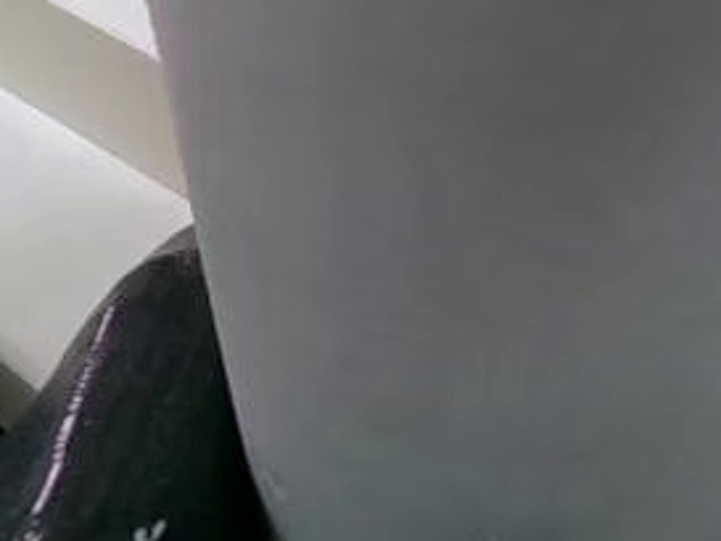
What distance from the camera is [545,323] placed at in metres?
0.05

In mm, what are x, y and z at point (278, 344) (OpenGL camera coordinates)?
(-4, -4, -57)

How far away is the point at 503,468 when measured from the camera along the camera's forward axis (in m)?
0.06

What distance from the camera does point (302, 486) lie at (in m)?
0.06

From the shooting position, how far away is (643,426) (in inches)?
2.13

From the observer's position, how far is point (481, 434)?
0.179 feet

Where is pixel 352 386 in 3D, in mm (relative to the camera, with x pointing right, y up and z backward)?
(0, -6, -56)

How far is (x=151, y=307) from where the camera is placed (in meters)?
0.07

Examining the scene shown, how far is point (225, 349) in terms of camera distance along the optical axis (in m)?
0.06

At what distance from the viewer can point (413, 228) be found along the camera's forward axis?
5.0cm

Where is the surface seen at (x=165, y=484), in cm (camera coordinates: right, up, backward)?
(-1.1, -1.1, -6.1)

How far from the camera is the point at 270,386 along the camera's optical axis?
0.06 meters
